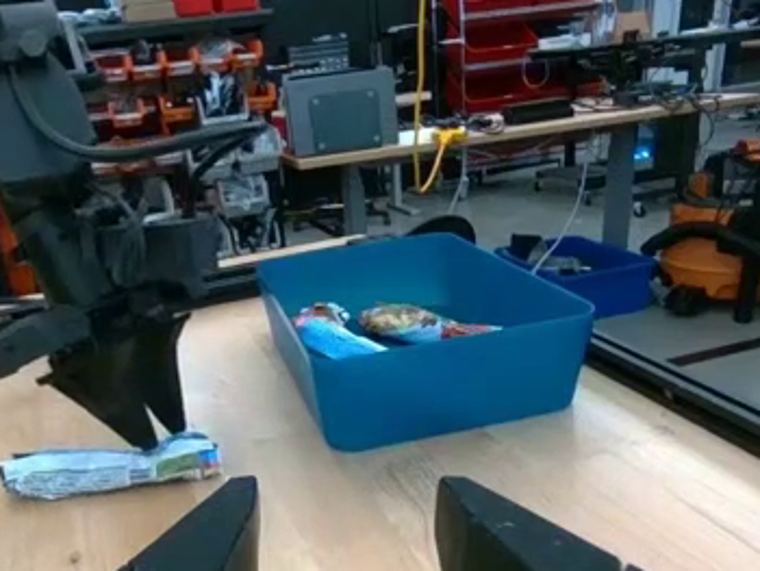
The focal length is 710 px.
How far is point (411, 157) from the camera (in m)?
2.363
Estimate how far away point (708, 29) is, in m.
3.511
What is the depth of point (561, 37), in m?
3.473
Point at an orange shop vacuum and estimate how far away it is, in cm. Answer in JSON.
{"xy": [728, 246], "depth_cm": 234.3}
